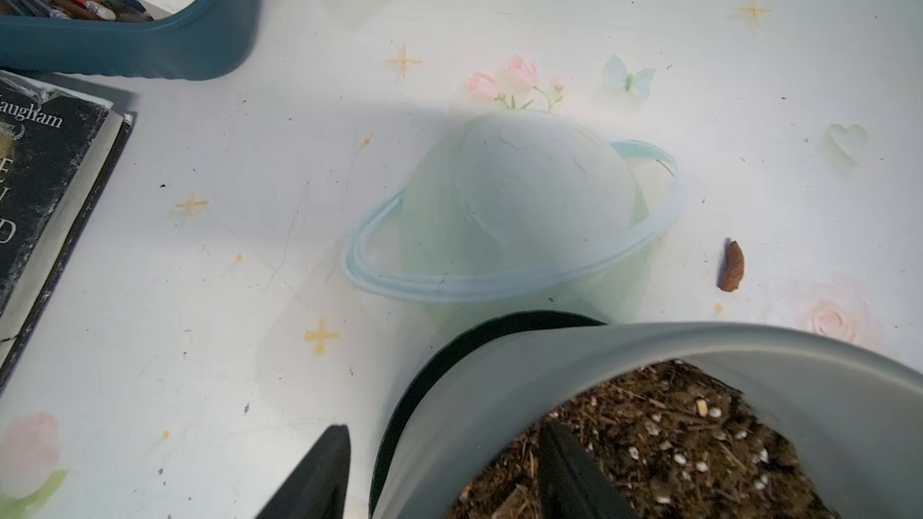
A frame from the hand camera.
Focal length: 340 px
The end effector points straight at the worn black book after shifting twenty-seven centimetres left and four centimetres up.
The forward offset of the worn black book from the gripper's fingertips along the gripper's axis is eighteen centimetres.
